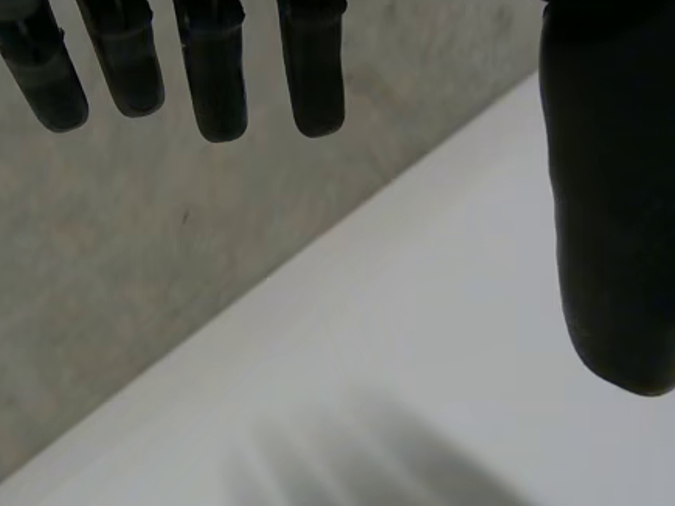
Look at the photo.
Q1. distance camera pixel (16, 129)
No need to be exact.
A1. Around 0.55 m

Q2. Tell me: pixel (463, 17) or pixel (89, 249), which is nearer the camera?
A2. Pixel (89, 249)

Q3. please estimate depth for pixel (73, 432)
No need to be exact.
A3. Around 0.57 m

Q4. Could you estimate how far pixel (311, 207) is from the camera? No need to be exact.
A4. Around 0.65 m

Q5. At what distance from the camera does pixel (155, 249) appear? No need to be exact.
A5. Around 0.60 m

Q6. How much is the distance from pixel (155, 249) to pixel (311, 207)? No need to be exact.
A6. Around 0.17 m

